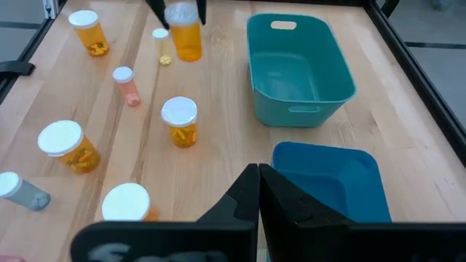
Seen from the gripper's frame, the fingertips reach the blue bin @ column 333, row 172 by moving 0.127 m to the right, 0.110 m down and 0.189 m forward.
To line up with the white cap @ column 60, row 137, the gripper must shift left.
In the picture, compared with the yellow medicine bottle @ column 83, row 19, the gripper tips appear lower.
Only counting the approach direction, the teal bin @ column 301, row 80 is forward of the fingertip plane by 0.347 m.
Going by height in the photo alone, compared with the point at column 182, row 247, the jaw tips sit higher.
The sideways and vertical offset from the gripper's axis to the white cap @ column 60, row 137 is 0.208 m to the left and 0.043 m down.
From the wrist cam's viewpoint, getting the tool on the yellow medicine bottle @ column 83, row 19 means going up.
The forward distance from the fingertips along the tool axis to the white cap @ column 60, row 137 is 0.149 m.
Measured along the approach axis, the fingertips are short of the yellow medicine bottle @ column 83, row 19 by 0.334 m.
